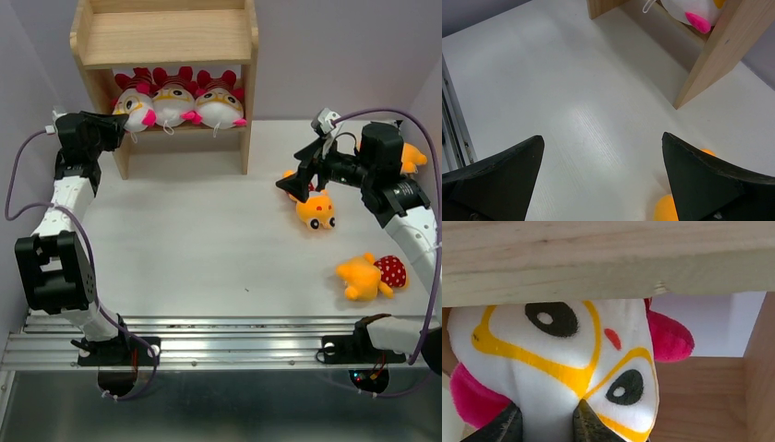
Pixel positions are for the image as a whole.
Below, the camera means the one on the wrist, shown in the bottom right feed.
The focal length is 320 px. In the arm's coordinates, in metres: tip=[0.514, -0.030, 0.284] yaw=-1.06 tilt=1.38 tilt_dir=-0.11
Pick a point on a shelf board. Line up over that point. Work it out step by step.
Shelf board: pixel (544, 235)
Going straight down, the gripper lands at: (550, 403)
Error right in the image ≈ -0.061 m
Error up in the image ≈ 0.050 m
Image right, in the arm's axes = (cos(yaw), sin(yaw)) = (cos(-1.06), sin(-1.06)) = (0.489, -0.872)
Image up, in the arm's axes = (-sin(yaw), cos(yaw)) = (0.872, 0.489)
Move = error right × image right + error up × image up = -0.061 × (0.489, -0.872) + 0.050 × (0.872, 0.489) = (0.014, 0.078) m
Goal = tip + move = (0.514, -0.030) + (0.014, 0.078) = (0.528, 0.048) m
Length of the move = √(0.014² + 0.078²) = 0.079 m
Lined up before moving (within 0.02 m)? 0.079 ≥ 0.02, so no
